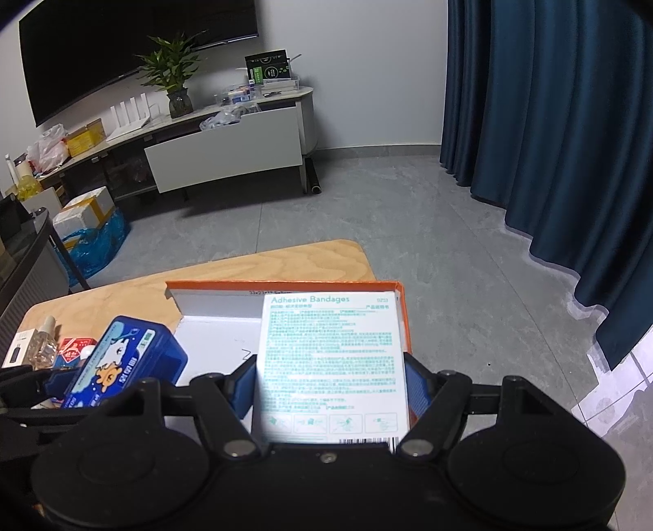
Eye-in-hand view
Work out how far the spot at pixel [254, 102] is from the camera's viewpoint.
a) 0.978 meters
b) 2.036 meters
a

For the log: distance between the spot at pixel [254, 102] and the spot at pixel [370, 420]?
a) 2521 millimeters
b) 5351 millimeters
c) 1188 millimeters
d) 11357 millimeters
c

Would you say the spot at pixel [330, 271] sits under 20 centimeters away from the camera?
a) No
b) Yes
a

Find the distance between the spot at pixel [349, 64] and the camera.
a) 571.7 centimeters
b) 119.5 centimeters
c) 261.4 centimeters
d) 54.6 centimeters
b

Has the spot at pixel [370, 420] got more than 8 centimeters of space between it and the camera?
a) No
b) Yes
b

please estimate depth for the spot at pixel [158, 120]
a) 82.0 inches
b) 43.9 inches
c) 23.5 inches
b

